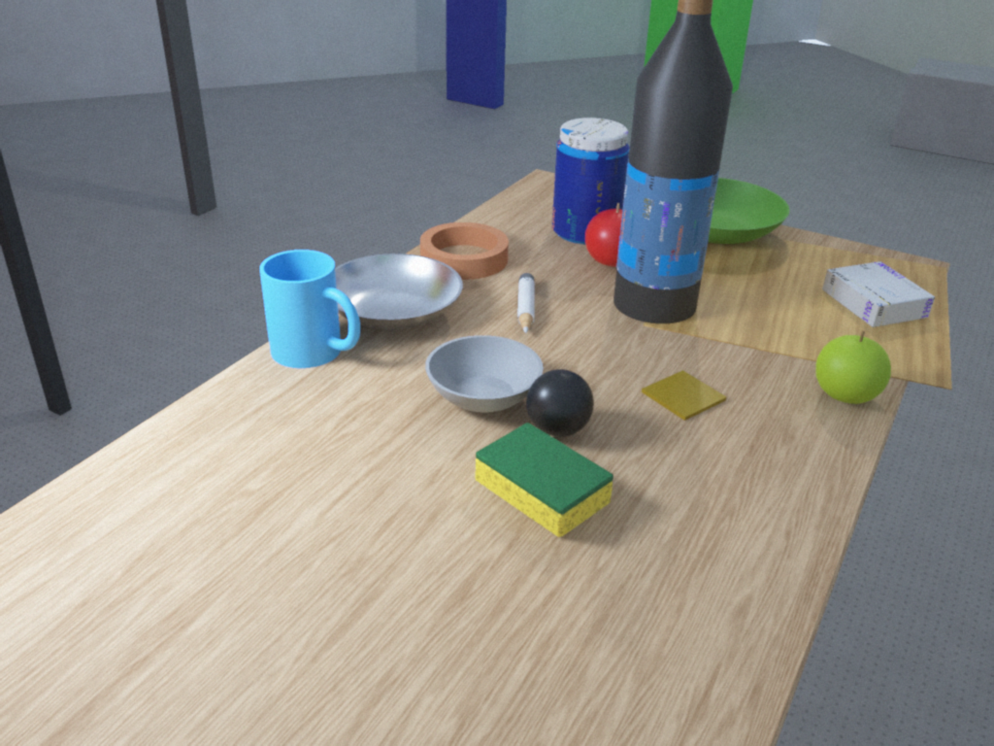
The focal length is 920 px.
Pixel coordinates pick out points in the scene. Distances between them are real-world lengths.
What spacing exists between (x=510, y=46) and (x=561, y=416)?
4061 mm

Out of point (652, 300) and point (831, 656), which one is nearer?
point (652, 300)

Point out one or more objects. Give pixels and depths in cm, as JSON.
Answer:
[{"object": "bottle", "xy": [673, 170], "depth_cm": 85.6}]

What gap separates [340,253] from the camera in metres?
2.714

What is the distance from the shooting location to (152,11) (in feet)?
12.516

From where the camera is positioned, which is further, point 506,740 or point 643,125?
point 643,125

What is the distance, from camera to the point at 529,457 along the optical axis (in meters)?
0.710

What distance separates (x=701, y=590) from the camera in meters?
0.638

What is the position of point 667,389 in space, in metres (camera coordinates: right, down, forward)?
(0.155, 0.015, 0.838)

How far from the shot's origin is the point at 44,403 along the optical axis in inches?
80.44

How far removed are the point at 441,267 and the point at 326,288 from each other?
18.1cm

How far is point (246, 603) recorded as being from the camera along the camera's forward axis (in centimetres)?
61.7

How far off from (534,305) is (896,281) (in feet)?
1.275

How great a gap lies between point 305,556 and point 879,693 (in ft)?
3.762

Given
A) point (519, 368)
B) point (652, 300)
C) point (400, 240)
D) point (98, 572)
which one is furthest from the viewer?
point (400, 240)

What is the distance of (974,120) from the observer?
3.457m

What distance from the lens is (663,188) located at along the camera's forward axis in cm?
86.7

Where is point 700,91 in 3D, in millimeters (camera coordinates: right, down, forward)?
(180, -249, 817)
